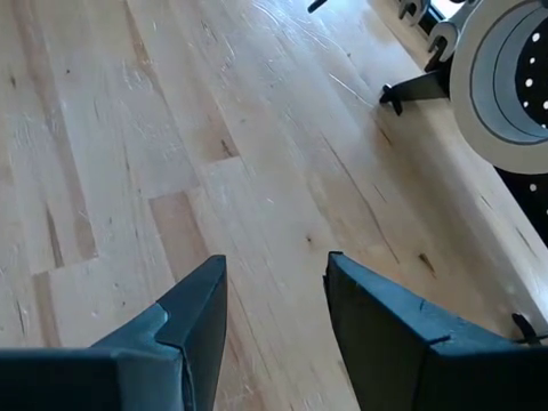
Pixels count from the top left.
Could you work out how far sideways the hand must move to line up with the tape roll @ (x=528, y=148)? Use centimetres. Digits only. Count right as positive. -> +15.9
Would a 6 cm advance of the TCP along its approach vector fall short of the tape roll @ (x=528, y=148)? Answer yes or no. -> Yes.
In the wrist-mounted camera's picture, how far above or below the tool's aim does the tape roll @ (x=528, y=148) appear? Use centimetres. Digits only. Count up as positive. -> +1.1
